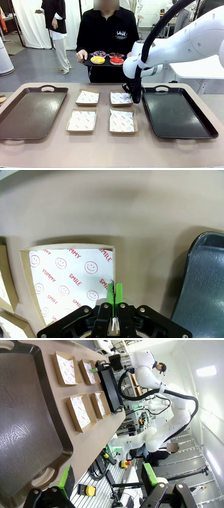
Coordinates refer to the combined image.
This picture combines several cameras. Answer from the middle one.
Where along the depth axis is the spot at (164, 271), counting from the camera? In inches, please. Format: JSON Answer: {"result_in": 6.2}
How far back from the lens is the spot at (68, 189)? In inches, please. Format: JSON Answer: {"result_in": 5.6}
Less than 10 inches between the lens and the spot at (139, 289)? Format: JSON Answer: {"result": true}
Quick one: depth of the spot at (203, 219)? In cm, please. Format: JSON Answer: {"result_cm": 13.2}
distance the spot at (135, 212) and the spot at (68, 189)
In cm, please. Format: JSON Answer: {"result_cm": 9.1}
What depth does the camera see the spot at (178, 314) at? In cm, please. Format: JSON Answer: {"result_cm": 16.7}
